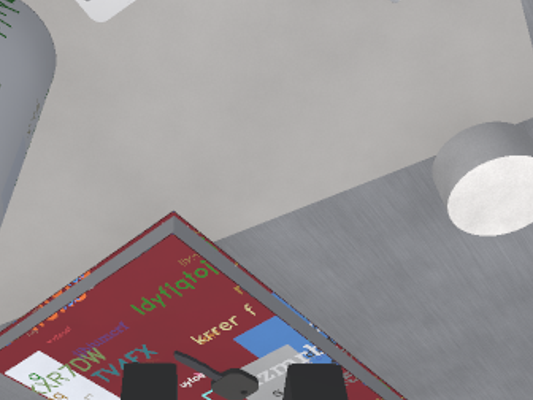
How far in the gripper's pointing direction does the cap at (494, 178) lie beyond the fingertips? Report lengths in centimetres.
13.5 centimetres
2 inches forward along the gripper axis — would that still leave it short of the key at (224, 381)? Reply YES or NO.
YES
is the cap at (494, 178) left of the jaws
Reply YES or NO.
NO
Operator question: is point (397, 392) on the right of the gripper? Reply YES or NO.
YES
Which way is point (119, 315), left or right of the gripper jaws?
left
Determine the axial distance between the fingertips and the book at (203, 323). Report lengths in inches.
5.7 inches
